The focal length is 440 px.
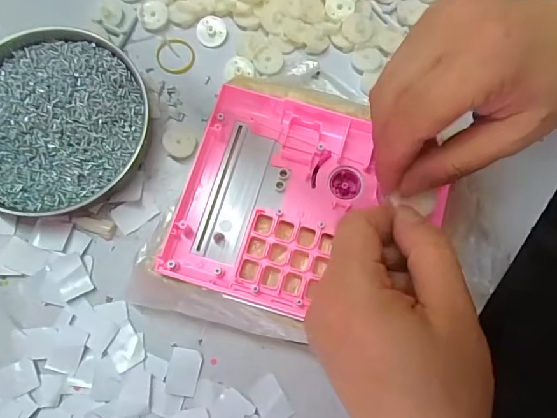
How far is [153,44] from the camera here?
344 millimetres

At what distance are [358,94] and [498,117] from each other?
0.513 feet

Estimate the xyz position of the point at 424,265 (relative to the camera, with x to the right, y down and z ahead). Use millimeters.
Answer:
(64, 25, 190)

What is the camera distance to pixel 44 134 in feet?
1.042

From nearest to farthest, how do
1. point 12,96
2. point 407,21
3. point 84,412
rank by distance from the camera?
1. point 84,412
2. point 12,96
3. point 407,21

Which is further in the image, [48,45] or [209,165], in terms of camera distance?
[48,45]

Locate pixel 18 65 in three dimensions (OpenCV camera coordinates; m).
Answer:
(-0.189, -0.104, 0.323)

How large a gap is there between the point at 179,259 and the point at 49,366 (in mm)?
114

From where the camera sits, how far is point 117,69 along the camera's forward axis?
31.8cm

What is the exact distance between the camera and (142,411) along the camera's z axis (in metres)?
0.287

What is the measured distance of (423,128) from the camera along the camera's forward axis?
0.184m

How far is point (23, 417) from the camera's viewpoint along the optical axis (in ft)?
0.923

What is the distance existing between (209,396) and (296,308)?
8.7cm

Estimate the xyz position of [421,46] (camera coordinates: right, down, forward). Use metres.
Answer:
(0.063, -0.072, 0.194)

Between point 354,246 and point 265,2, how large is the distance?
233 mm

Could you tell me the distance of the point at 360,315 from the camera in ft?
0.583

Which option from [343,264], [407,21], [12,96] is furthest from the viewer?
[407,21]

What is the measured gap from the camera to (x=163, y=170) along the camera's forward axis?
0.325m

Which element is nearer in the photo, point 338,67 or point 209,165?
point 209,165

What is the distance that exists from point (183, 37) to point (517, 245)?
0.298 metres

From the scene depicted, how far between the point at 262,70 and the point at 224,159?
0.087 meters

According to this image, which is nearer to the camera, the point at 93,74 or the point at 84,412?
the point at 84,412

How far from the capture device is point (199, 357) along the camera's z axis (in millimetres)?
297
